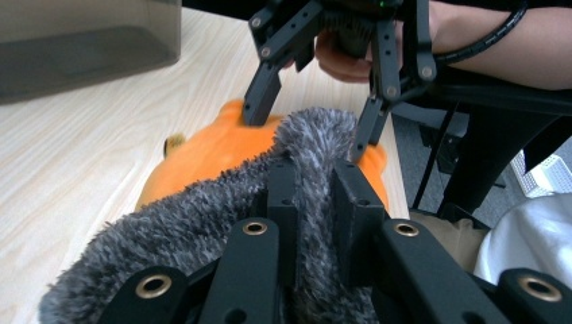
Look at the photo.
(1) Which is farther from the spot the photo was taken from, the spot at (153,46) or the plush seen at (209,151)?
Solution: spot at (153,46)
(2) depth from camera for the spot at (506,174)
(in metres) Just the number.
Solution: 1.355
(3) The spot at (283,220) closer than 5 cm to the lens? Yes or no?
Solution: no
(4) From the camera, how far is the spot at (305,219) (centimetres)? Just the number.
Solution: 8.7
